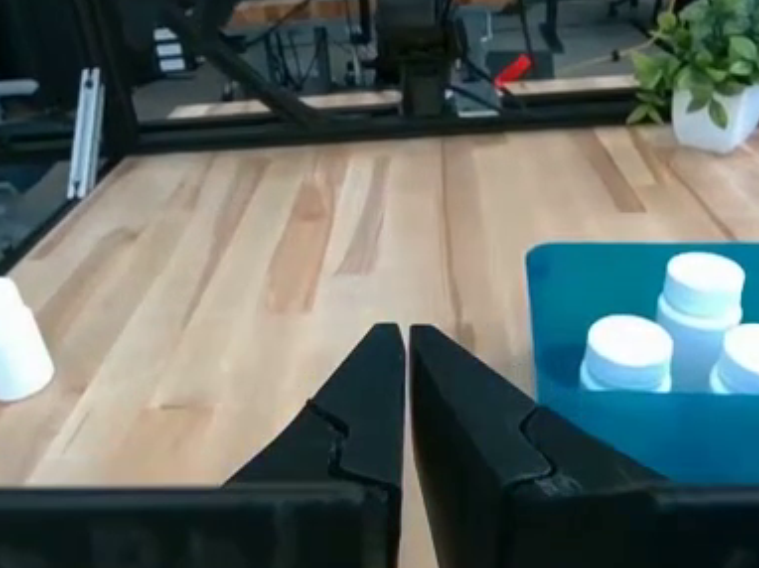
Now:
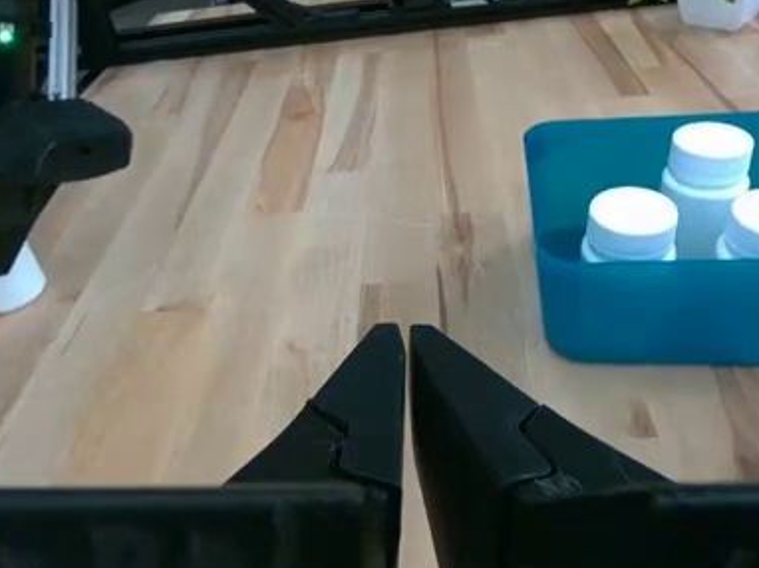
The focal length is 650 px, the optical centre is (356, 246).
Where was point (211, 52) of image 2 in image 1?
[227, 147]
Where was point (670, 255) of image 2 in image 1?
[666, 385]
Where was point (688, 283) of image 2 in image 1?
[684, 414]
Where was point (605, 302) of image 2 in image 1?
[602, 429]
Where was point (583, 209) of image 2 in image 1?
[582, 333]
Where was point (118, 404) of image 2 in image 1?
hidden
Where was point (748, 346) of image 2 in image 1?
[743, 478]
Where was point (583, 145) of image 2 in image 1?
[582, 267]
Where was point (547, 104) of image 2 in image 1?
[548, 215]
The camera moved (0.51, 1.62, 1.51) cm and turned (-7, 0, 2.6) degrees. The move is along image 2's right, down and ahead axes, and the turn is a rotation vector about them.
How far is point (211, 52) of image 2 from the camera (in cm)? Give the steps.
Match in image 1: (227, 147)
Lens distortion: small
Corrected for the turn = (227, 147) rotated by (7, 0, -2.6) degrees = (217, 70)
Parallax in y = 70 − 52 = 18 px
Pixels from centre = 70 − 246 = -176 px
Depth = (focal length × move down − pixels from centre × move ahead) ÷ parallax = (650 × 1.62 − (-176) × 1.51) ÷ 18 = (1053 − (-265.76)) ÷ 18 = 1318.76 ÷ 18 = 73.3 cm
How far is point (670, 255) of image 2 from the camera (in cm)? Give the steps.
Match in image 1: (666, 385)
Lens distortion: small
Corrected for the turn = (666, 385) rotated by (7, 0, -2.6) degrees = (665, 290)
Parallax in y = 290 − 255 = 35 px
Pixels from centre = 290 − 246 = 44 px
Depth = (focal length × move down − pixels from centre × move ahead) ÷ parallax = (650 × 1.62 − 44 × 1.51) ÷ 35 = (1053 − 66.44) ÷ 35 = 986.56 ÷ 35 = 28.2 cm
